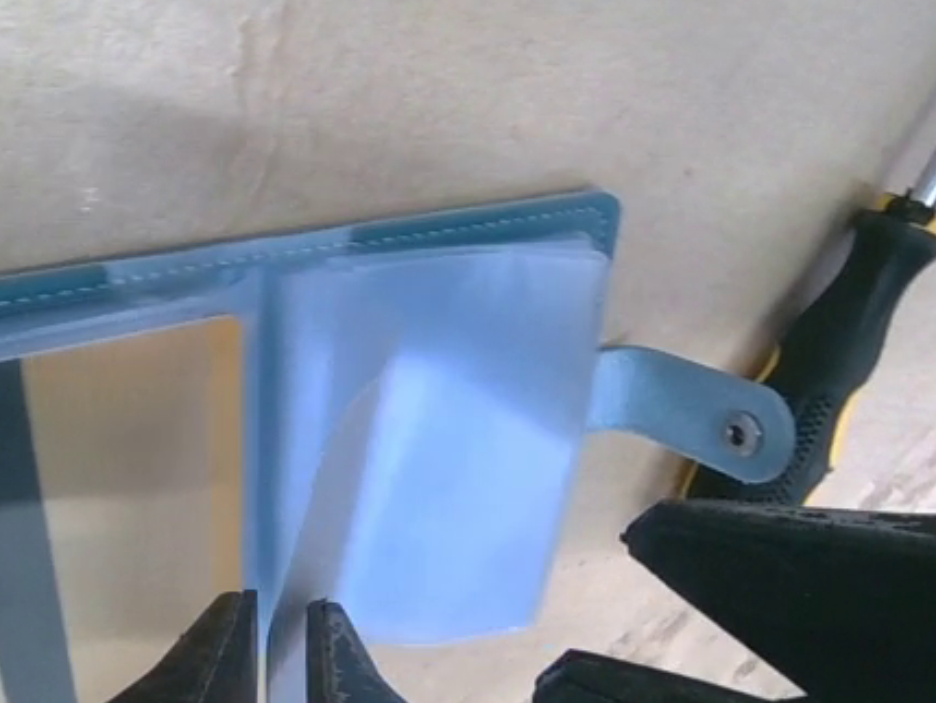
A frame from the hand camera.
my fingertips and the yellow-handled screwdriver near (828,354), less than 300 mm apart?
yep
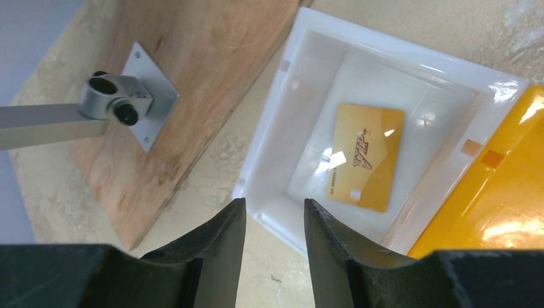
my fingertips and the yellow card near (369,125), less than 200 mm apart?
yep
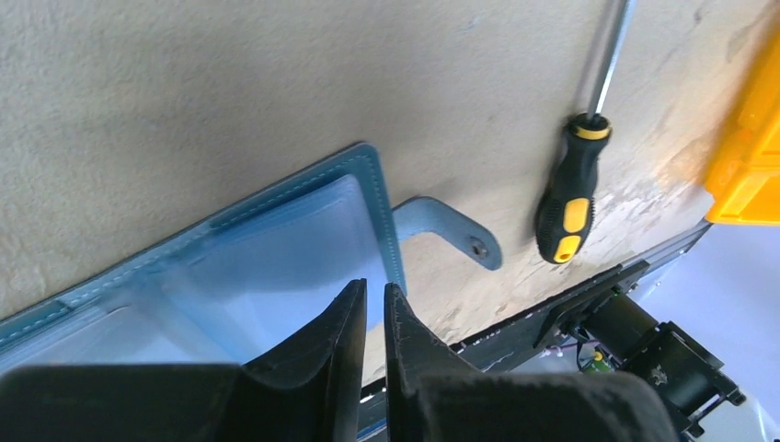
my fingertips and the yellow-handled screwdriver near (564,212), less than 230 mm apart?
yep
